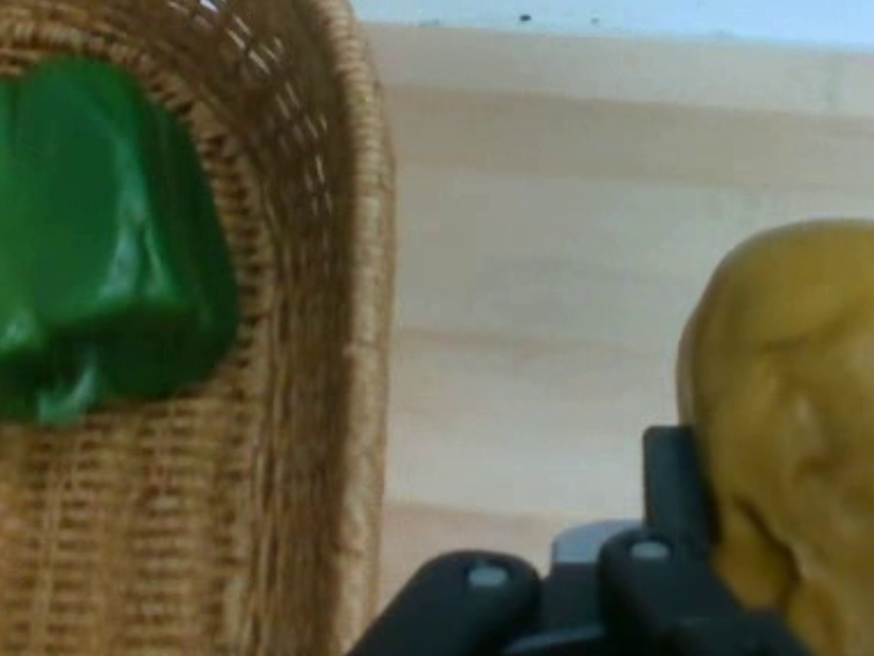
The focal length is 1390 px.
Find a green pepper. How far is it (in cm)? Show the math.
Position in the image: (60, 238)
Edge pixels: (10, 78), (103, 406)
Span in the image = √((103 − 10)² + (406 − 78)²) = 341 px
Actual span ≈ 8.3 cm
Distance = focal length × actual span / span in the image = 1390 × 8.3 / 341 = 33.8 cm
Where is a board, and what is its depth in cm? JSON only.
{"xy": [555, 249], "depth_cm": 39.1}
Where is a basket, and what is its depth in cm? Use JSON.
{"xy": [325, 272], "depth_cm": 35.3}
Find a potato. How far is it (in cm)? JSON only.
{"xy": [863, 459], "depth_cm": 15.1}
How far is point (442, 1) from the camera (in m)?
0.417
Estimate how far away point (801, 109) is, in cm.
40.2
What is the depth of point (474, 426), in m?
0.376
